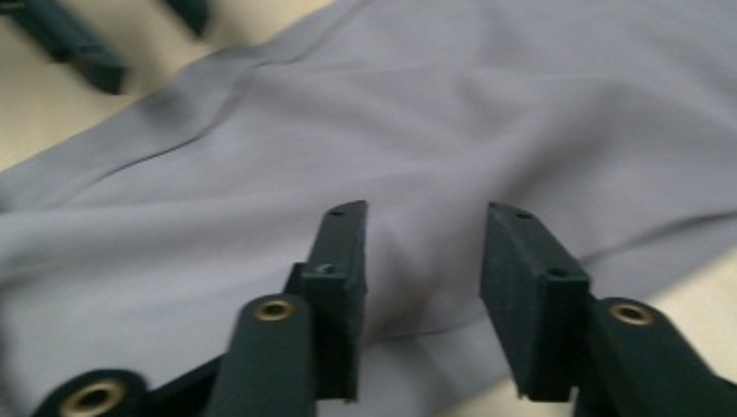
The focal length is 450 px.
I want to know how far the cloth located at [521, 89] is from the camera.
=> Roughly 7.7 inches from the viewpoint.
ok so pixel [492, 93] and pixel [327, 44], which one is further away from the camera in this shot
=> The more distant is pixel [327, 44].
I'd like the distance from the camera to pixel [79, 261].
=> I'd estimate 6.7 inches.
